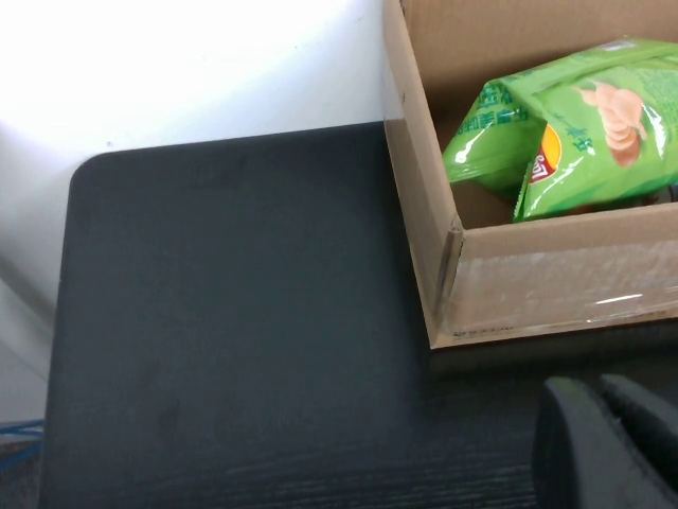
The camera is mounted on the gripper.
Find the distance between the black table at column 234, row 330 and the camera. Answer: 463 mm
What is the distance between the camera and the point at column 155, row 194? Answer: 537 mm
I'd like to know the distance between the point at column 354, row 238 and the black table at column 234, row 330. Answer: 119 mm
